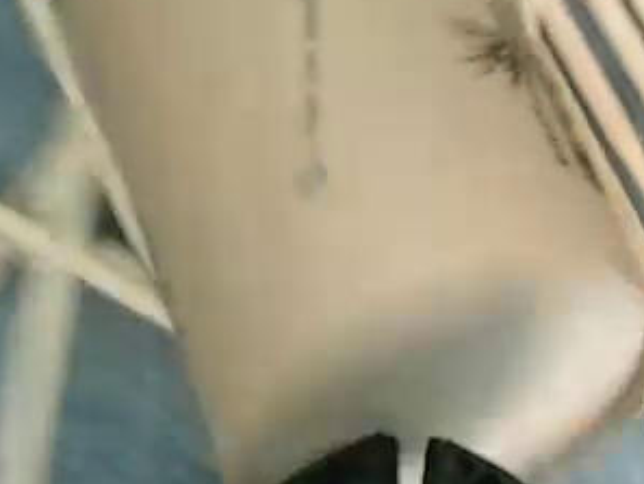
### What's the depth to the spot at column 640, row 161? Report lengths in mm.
189mm

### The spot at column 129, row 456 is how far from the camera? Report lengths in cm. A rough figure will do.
22cm

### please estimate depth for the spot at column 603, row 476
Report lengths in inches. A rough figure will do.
8in

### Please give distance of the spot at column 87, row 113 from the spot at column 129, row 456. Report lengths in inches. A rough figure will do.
3in

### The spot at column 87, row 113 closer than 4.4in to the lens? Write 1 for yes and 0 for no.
0

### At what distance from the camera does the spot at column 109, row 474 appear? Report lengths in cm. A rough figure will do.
22cm

